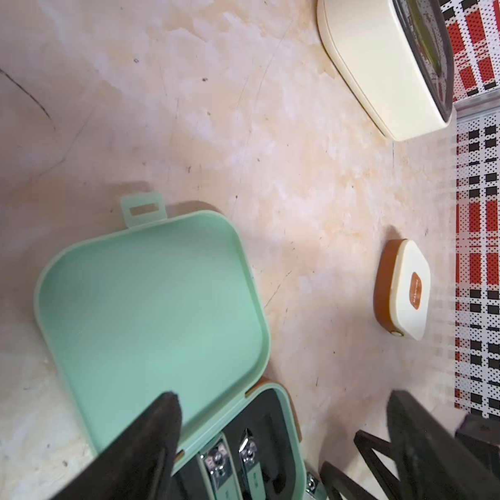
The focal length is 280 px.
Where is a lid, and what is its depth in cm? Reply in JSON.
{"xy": [149, 308], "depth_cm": 14.5}
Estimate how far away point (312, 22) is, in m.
0.256
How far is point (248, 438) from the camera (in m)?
0.175
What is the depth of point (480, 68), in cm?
60.0
